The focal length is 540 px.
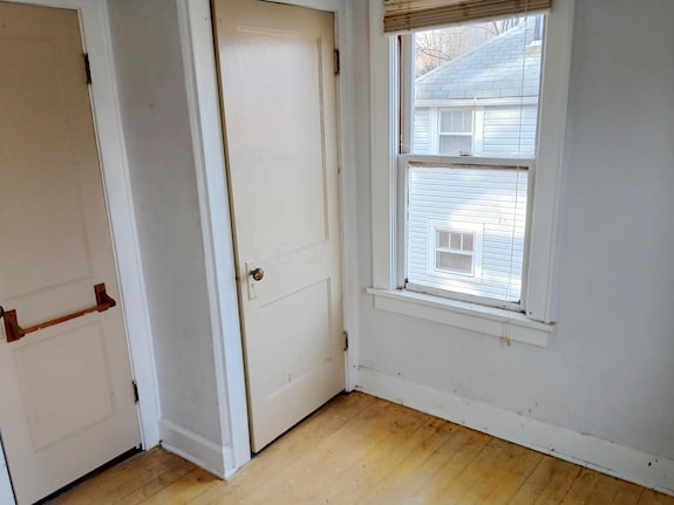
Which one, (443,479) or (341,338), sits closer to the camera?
(443,479)

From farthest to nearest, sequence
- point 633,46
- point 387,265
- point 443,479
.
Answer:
point 387,265 → point 443,479 → point 633,46

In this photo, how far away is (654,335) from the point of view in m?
2.10

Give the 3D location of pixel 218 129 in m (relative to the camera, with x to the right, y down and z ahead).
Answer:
(-0.46, -0.48, 2.09)

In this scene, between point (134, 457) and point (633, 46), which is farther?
point (134, 457)

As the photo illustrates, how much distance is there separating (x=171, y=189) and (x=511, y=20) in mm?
1522

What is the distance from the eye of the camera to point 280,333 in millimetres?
2534

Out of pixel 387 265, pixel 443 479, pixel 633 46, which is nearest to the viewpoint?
pixel 633 46

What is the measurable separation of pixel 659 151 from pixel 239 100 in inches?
62.1

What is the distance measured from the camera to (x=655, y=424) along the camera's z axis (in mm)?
2173

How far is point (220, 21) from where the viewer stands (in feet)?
6.60

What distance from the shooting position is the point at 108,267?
89.7 inches

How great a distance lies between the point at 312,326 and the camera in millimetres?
2717

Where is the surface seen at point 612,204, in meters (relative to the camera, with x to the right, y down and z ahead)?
(1.06, -0.18, 2.09)

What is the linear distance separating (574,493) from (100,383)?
2.04 metres

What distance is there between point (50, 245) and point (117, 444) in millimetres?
980

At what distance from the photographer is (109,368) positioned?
2.36 m

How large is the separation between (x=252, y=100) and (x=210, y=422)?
1.40 metres

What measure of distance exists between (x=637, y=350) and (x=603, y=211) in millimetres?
570

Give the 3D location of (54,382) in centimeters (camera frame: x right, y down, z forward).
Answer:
(-115, 53, 218)

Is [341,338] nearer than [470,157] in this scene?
No

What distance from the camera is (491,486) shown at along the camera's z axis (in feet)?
7.43

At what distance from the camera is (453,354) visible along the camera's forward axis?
105 inches
